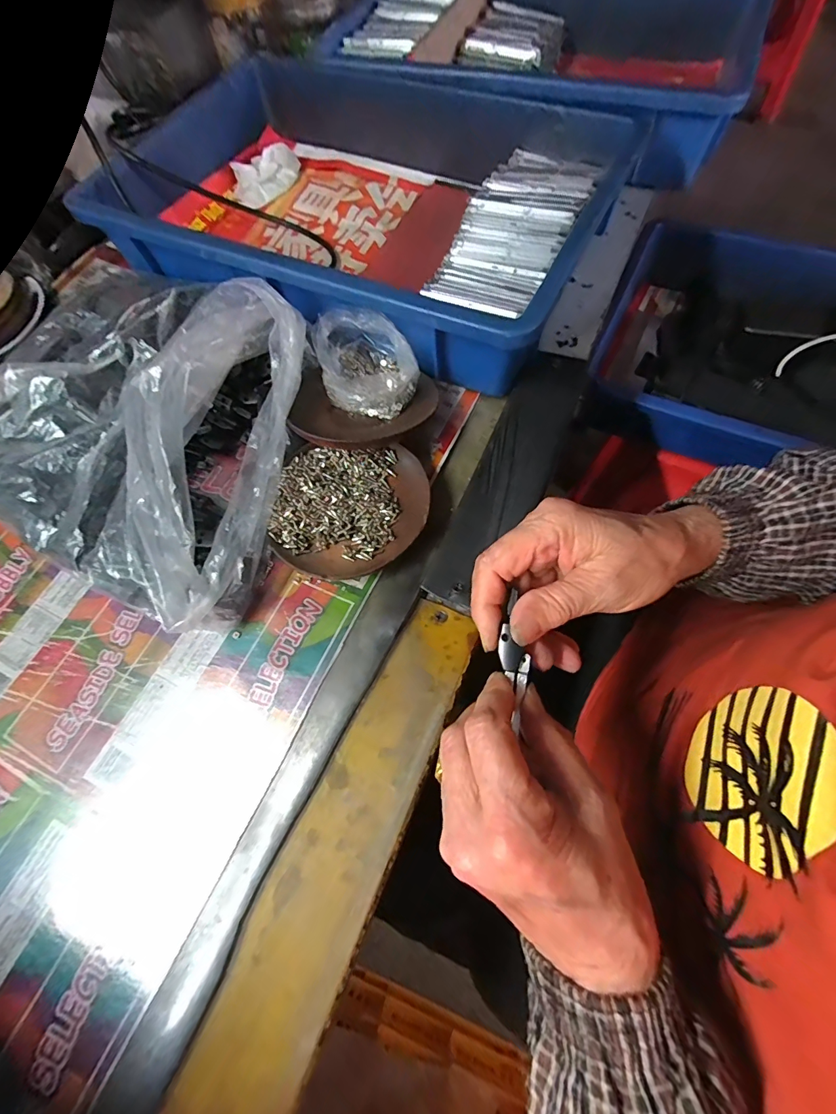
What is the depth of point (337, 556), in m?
0.287
